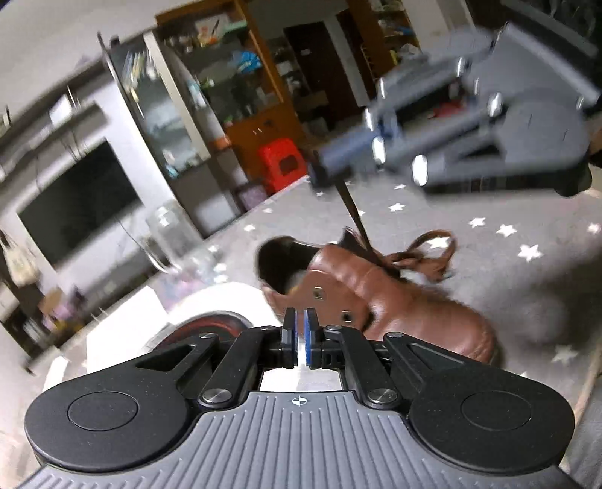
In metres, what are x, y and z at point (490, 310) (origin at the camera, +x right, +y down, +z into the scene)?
(0.187, 0.062, 0.223)

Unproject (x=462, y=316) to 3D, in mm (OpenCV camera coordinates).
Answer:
(128, 55, 189)

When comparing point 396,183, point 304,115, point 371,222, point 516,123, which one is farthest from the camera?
point 304,115

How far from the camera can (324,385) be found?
0.24 metres

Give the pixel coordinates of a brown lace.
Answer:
[354, 218]

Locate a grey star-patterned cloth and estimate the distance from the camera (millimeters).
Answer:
[508,271], 246 millimeters

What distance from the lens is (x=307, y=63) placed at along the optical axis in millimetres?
3818

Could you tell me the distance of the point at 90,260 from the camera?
1949mm

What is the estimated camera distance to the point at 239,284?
441mm

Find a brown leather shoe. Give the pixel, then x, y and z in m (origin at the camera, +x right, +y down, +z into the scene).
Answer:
(395, 301), at (0.077, 0.044, 0.213)

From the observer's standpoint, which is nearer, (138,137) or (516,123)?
(516,123)

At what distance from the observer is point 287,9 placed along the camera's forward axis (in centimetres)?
319.9

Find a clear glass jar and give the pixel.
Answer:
[173,241]

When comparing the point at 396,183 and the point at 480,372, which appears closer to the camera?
the point at 480,372

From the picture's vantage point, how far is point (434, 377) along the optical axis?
0.06 meters

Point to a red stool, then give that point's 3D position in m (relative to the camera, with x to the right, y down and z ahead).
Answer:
(280,162), at (-0.157, -0.722, 2.325)

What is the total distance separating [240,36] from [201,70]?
55.7cm

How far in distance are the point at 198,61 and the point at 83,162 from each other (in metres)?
1.35

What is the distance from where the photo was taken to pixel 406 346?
0.09 m

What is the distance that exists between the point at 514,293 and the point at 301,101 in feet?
13.92

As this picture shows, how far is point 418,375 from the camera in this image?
65 mm

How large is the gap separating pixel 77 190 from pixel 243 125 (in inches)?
61.58
